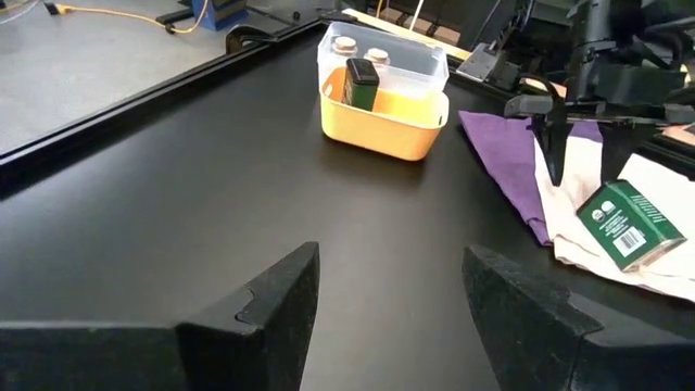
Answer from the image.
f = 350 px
[INFO] the purple cloth seen at (510, 163) distance from viewpoint: 471 mm
[INFO] Euclidean distance pixel (474, 131) to the purple cloth seen at (510, 163): 70 mm
[INFO] distance camera to pixel (474, 131): 503 mm
[INFO] distance camera to pixel (446, 242): 361 mm
[INFO] pixel (474, 134) depth value: 499 mm
[INFO] spatial distance pixel (454, 344) to pixel (446, 242): 107 mm
[INFO] viewer distance to pixel (454, 344): 285 mm
